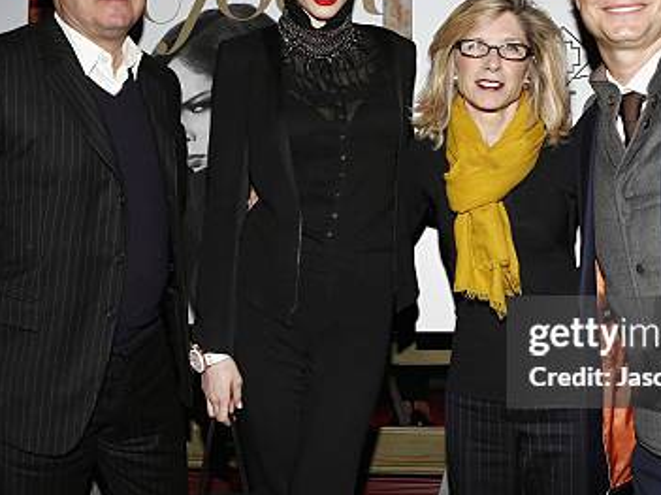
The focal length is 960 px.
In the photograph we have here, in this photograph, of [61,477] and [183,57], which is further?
[183,57]

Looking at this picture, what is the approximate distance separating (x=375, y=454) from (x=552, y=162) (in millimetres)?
1501

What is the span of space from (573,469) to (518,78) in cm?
87

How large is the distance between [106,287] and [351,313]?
0.55m

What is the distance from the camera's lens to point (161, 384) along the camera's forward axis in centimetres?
241

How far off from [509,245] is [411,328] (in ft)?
3.42

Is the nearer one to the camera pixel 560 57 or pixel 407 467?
pixel 560 57

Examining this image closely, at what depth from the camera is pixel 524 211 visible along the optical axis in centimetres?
209

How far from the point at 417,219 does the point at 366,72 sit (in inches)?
14.5

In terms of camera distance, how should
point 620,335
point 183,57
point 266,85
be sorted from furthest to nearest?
point 183,57 → point 266,85 → point 620,335

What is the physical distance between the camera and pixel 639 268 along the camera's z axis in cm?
169

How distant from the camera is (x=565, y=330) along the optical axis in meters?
2.01

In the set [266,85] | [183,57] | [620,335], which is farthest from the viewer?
[183,57]

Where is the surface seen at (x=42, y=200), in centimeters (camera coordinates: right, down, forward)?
(-63, -10, 215)

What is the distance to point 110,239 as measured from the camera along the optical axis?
7.20 feet

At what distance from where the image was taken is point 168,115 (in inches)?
94.9

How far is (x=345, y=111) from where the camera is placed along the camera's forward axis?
2.15 metres

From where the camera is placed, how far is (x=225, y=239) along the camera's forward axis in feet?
7.15

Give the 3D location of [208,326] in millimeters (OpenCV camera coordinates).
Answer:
(-275, 178, 2192)

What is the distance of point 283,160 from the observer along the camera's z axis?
2113 mm

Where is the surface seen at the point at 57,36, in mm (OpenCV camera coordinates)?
(-617, -479, 2208)

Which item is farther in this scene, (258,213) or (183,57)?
(183,57)

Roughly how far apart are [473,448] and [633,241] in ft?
2.07
